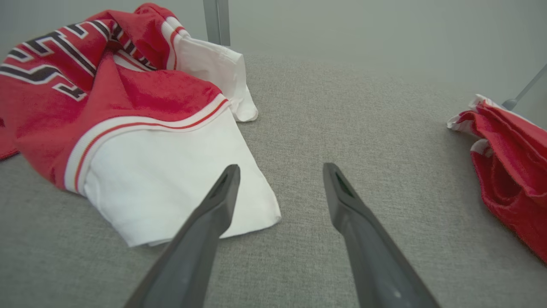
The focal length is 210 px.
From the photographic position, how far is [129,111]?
0.532 feet

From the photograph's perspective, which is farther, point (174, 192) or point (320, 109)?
point (320, 109)

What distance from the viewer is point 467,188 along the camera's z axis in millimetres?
184

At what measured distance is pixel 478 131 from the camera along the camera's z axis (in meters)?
0.19

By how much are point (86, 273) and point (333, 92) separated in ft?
0.93

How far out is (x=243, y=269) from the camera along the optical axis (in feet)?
0.42

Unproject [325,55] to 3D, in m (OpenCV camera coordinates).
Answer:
(0.160, -0.298, 0.647)

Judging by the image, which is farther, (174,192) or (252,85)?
(252,85)

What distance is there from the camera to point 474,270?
13.8 centimetres

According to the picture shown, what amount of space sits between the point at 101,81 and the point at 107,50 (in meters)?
0.04

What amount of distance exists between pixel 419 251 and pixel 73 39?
1.030 feet

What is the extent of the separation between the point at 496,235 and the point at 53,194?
1.096 ft

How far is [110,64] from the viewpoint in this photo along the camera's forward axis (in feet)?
0.62

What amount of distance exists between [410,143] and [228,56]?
19.8 cm

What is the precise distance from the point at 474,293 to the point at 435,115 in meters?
0.21

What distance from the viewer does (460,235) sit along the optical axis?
0.15 m

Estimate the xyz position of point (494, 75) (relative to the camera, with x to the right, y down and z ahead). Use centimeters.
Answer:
(67.0, -23.5, 61.0)

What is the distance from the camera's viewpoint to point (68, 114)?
0.528 ft

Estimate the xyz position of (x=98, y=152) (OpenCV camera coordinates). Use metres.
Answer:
(-0.115, 0.000, 0.137)

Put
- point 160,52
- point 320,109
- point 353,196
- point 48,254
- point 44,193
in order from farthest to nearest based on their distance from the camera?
point 320,109 > point 160,52 > point 44,193 > point 48,254 > point 353,196

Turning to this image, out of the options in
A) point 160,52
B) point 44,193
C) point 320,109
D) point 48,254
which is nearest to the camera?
point 48,254

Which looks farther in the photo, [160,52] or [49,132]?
[160,52]

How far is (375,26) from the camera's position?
57.7 centimetres
